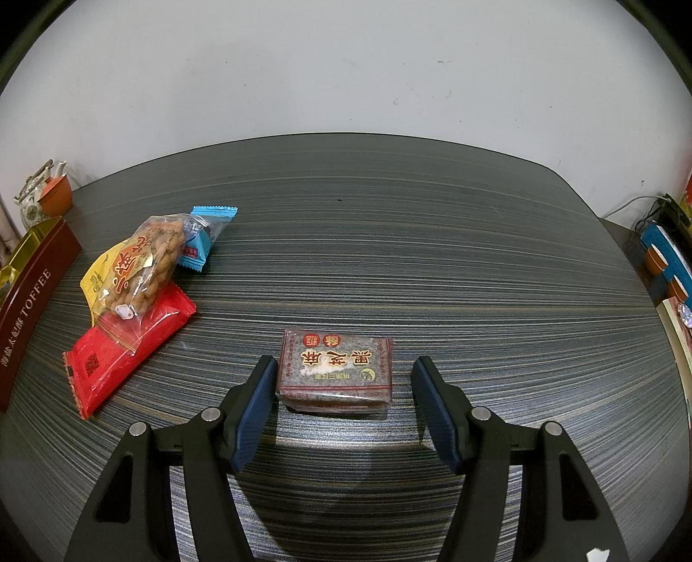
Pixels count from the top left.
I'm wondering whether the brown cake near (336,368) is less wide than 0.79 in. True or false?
False.
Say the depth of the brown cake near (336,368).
0.106 m.
